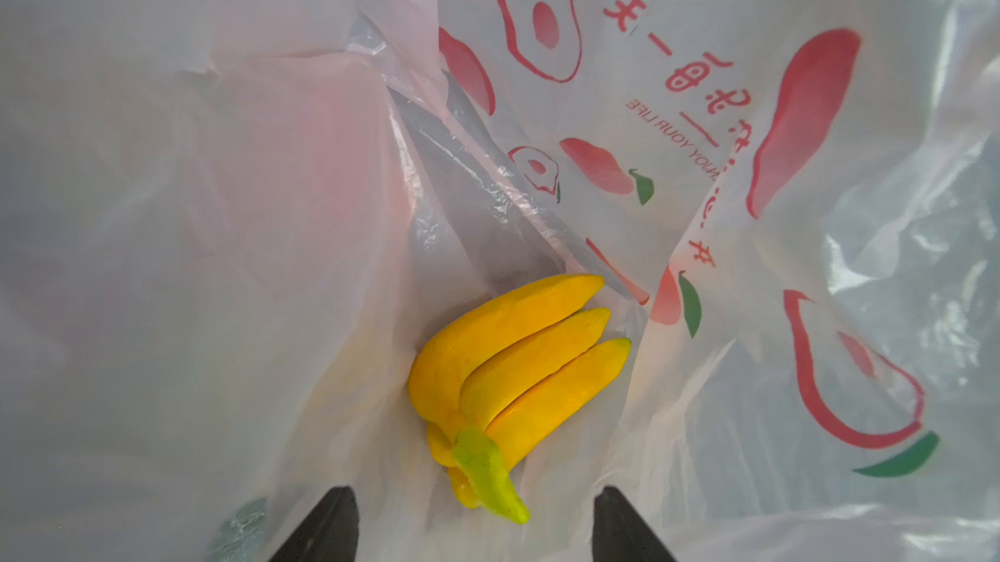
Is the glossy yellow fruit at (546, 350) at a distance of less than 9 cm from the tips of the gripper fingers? No
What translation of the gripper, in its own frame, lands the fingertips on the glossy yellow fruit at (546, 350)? Right 5.4 cm, down 6.4 cm and forward 15.7 cm
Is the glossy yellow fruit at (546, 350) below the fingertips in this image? No
